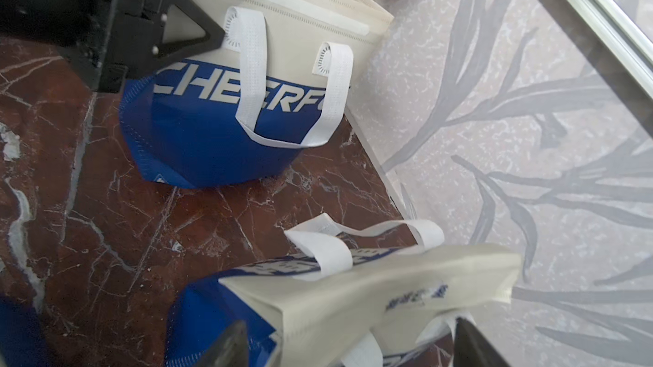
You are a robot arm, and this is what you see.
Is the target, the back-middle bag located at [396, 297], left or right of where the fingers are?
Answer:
It's right for the back-middle bag located at [396, 297].
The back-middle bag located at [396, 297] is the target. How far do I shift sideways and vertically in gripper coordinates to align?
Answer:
The gripper should go 2.5 centimetres right and 5.3 centimetres down.
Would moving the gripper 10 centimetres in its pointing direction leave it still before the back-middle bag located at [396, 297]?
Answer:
nope
